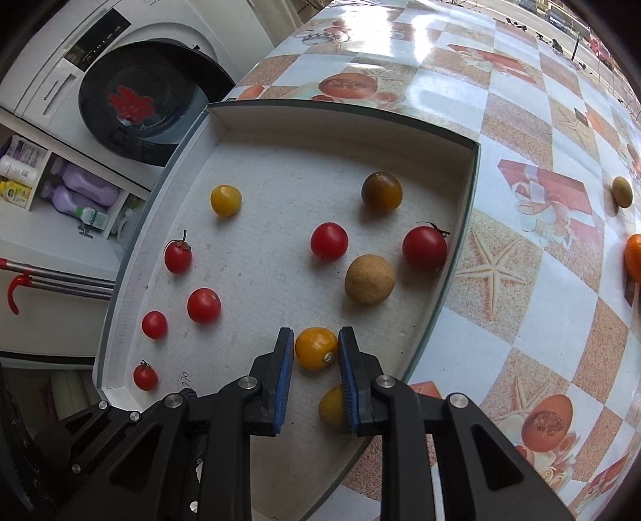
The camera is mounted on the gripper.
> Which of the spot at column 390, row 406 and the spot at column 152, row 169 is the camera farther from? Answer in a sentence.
Of the pair the spot at column 390, row 406 and the spot at column 152, row 169, the one farther out is the spot at column 152, row 169.
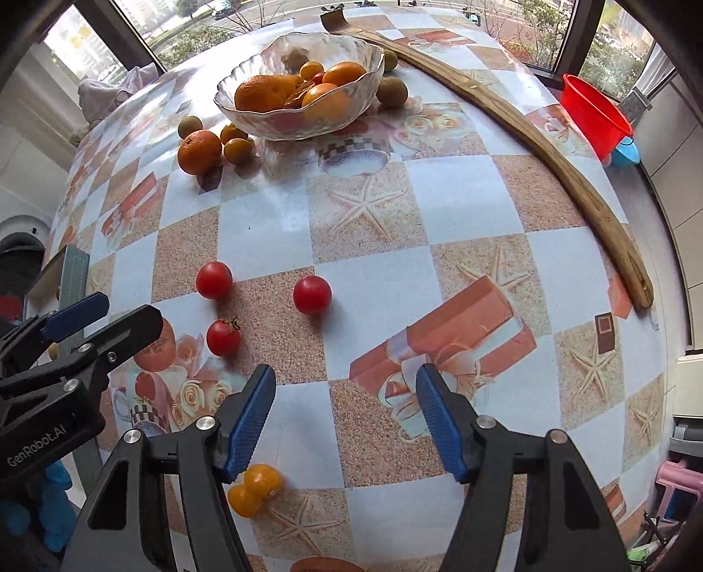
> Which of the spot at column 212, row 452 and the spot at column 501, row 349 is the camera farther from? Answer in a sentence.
Of the pair the spot at column 212, row 452 and the spot at column 501, row 349, the one farther out is the spot at column 501, row 349.
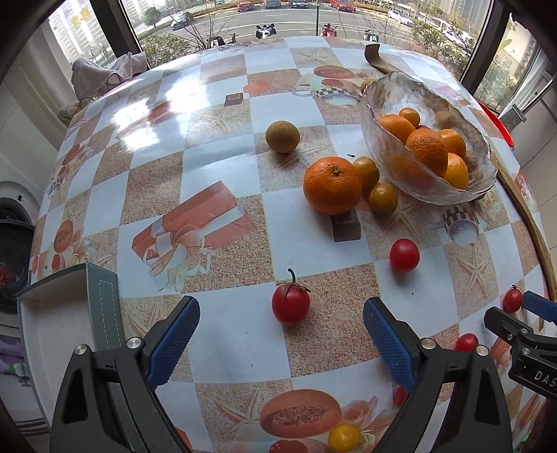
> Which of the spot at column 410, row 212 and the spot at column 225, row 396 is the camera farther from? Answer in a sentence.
Of the pair the spot at column 410, row 212 and the spot at column 225, row 396, the one farther out is the spot at column 410, row 212.
